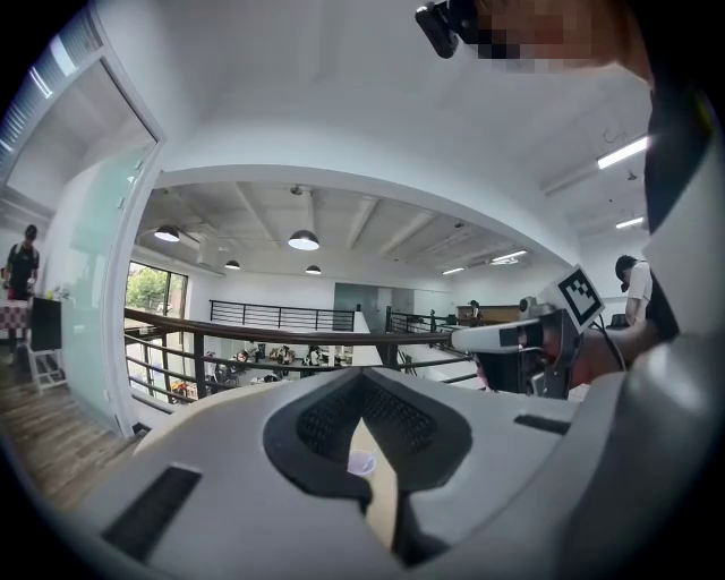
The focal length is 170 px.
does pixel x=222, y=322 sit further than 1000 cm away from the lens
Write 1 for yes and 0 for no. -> 0
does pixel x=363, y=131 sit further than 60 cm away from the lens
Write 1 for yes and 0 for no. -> 1
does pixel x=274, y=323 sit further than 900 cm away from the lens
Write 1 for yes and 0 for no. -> 0
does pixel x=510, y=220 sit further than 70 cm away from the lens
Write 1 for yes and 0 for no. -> 1
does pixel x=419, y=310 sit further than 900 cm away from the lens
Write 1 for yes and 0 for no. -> 0
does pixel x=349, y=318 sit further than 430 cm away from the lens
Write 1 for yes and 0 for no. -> 1
